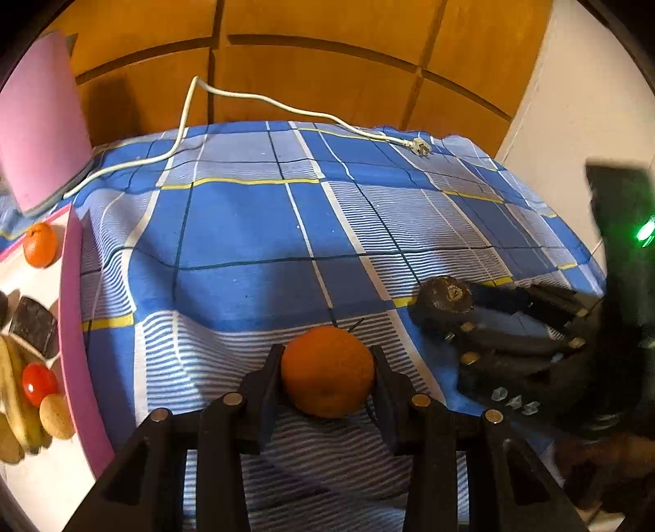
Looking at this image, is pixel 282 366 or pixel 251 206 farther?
pixel 251 206

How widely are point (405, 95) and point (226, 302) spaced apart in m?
0.518

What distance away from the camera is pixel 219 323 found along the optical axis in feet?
0.426

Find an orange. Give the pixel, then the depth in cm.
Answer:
[328, 373], 9.2 cm

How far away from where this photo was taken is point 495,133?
0.501 metres

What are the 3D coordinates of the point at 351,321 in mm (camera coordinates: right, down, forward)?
(15, 21, 151)

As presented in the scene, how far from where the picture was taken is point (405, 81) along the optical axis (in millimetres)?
359

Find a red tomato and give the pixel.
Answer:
[39, 383]

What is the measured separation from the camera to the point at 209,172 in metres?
0.221

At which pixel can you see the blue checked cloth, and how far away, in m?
[254, 229], 0.185 m

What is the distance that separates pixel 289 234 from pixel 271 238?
0.58 inches

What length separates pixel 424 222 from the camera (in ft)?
0.788

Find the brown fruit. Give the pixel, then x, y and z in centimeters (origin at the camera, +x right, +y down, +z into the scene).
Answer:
(442, 303), at (7.4, 1.1, 14.8)

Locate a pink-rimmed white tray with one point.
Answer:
(76,327)

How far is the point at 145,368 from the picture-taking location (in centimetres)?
10.0

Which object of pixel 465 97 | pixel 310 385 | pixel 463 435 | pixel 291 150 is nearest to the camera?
pixel 463 435

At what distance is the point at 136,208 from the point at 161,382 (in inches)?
6.40

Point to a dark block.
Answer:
(35, 325)

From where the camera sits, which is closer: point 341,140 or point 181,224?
point 181,224

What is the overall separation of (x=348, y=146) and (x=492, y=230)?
23.3cm

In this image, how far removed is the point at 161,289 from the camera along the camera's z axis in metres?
0.117

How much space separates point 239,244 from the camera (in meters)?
0.172

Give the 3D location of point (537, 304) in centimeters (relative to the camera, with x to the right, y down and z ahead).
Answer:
(14.0, 1.2, 12.2)
